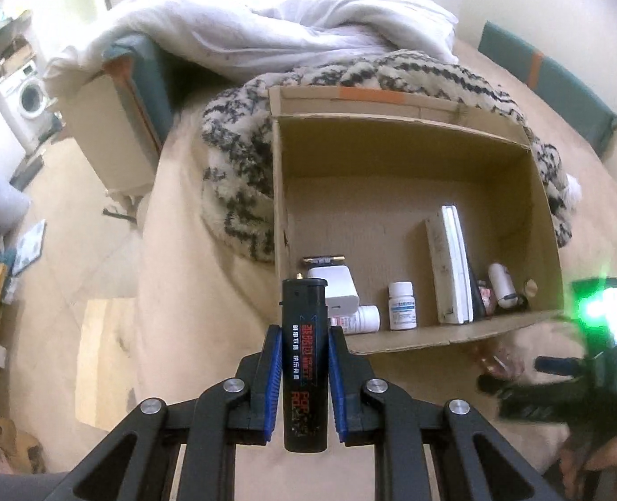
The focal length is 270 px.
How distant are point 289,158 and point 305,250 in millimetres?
97

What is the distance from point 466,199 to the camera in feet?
1.024

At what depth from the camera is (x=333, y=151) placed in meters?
0.259

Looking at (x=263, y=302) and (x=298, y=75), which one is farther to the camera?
(x=298, y=75)

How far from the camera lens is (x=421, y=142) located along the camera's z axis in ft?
0.787

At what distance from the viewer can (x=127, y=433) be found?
0.050 m

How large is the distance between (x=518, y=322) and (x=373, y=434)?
22.2cm

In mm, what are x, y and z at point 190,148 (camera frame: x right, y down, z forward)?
(-202, -178, 417)

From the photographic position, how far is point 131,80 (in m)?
0.321

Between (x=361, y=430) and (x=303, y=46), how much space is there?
1.973 feet

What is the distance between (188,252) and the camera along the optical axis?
0.307 m

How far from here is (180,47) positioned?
34.7 cm

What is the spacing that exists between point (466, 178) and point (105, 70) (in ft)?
1.906

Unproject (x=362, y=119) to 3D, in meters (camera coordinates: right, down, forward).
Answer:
(0.046, -0.111, 0.211)

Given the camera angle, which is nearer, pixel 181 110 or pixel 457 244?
pixel 457 244

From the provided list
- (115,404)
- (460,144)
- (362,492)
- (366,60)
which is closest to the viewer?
(362,492)

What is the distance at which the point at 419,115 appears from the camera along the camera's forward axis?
1.207 ft

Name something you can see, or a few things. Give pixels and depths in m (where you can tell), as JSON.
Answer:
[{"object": "white charger", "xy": [336, 290], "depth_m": 0.236}, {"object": "washing machine", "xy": [29, 91]}, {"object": "open cardboard box", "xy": [396, 172], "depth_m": 0.302}, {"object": "white duvet", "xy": [262, 17]}, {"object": "beige bed", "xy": [218, 358], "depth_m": 0.243}, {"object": "white flat box", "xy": [449, 265], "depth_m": 0.252}]
